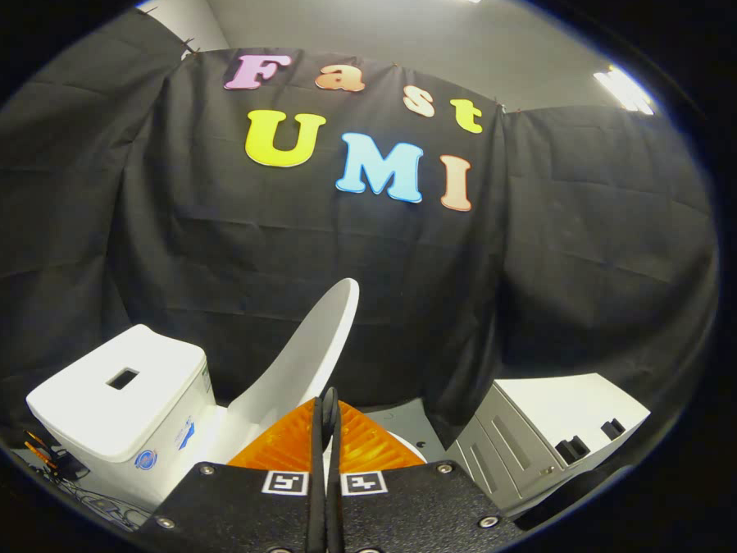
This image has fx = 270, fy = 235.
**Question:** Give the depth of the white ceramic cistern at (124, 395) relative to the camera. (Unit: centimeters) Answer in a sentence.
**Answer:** The white ceramic cistern at (124, 395) is at a depth of 22.2 cm.

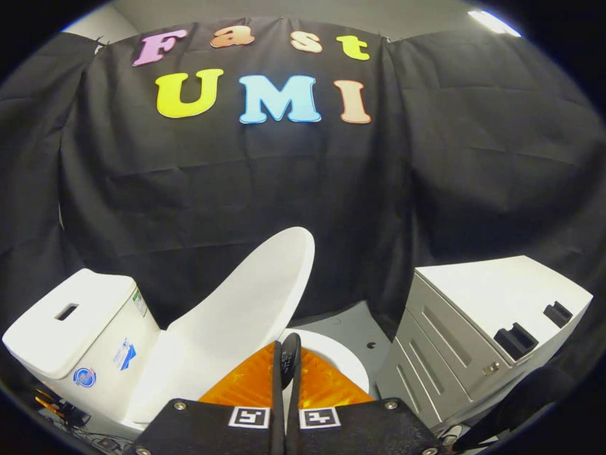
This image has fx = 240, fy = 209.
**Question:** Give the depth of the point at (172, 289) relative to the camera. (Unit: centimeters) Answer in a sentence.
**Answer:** The point at (172, 289) is at a depth of 95.2 cm.

